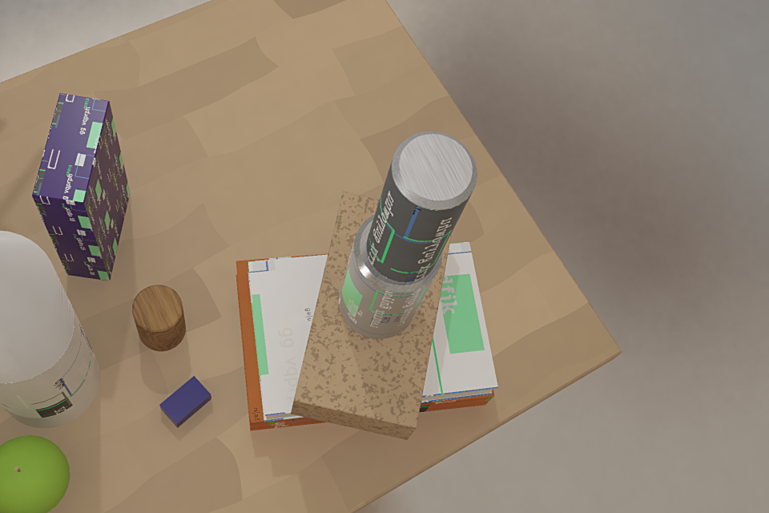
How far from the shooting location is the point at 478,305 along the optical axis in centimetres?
89.5

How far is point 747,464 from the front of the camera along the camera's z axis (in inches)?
66.58

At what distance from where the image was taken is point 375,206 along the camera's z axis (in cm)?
86.3

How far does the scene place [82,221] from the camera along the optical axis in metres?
0.79

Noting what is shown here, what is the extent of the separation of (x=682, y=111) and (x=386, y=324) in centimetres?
135.5

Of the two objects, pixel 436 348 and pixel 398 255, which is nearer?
pixel 398 255

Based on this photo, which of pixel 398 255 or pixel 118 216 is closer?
pixel 398 255

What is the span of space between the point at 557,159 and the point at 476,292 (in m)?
1.02

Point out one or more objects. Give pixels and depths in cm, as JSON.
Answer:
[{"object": "box", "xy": [82, 187], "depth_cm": 76.2}, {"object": "can", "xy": [420, 205], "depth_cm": 58.7}]

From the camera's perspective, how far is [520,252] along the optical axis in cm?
98.7

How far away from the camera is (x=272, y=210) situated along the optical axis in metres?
0.97

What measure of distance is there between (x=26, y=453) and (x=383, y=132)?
0.46 meters

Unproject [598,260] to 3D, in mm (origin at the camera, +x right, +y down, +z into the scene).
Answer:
(392, 8, 1797)

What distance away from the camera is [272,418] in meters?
0.85

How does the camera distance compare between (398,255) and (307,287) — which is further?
(307,287)

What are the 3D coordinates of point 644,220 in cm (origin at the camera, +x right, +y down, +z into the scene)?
(48.7, -6.7, 184.2)

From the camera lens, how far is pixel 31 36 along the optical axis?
1807 mm

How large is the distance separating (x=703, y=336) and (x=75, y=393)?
1.27 metres
